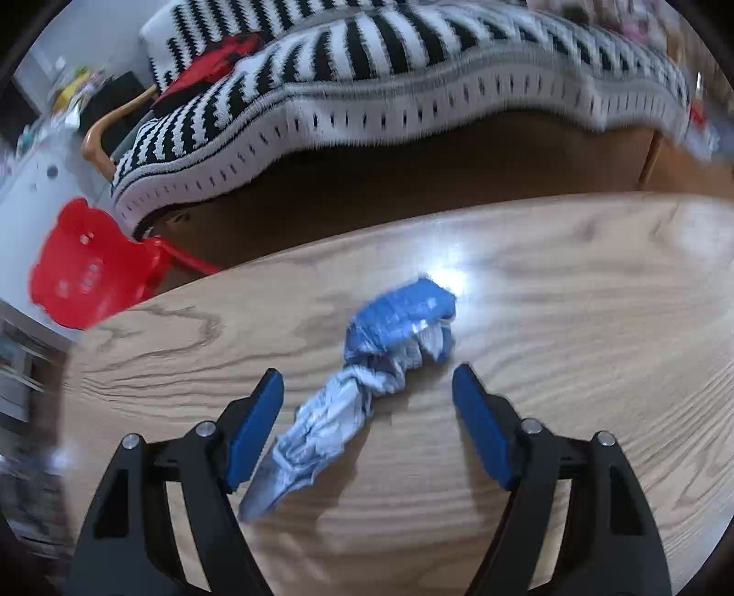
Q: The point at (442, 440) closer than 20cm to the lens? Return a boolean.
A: True
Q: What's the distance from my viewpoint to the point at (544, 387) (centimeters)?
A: Looks like 10.8cm.
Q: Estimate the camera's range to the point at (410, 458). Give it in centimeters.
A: Maybe 11.2cm.
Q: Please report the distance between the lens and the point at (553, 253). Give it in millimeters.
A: That's 132mm.
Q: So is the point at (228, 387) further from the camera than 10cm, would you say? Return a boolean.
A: True
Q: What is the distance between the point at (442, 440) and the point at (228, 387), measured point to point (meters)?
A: 0.124m or so.
